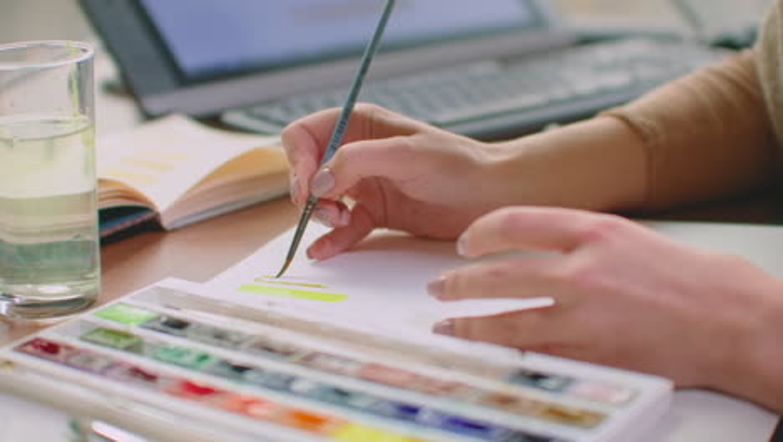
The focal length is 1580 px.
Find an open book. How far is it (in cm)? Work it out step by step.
Position in the image: (184, 174)
Opposite edges: (99, 185), (286, 161)
Apparent span = √((286 − 99)² + (185 − 161)²) = 189 px
True span ≈ 11.9 cm
Depth = focal length × true span / apparent span = 1580 × 11.9 / 189 = 99.5 cm
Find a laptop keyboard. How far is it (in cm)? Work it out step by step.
Position in the image: (506, 91)
Opposite edges: (230, 121), (721, 56)
Apparent span = √((721 − 230)² + (121 − 56)²) = 495 px
True span ≈ 36.5 cm
Depth = focal length × true span / apparent span = 1580 × 36.5 / 495 = 116.5 cm
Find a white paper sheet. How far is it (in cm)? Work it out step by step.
Position in the image: (363, 280)
Opposite edges: (216, 277), (551, 300)
Apparent span = √((551 − 216)² + (300 − 277)²) = 336 px
True span ≈ 18.5 cm
Depth = focal length × true span / apparent span = 1580 × 18.5 / 336 = 87.0 cm
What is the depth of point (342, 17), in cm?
123.8
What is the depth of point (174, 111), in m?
1.151
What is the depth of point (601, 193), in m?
0.970
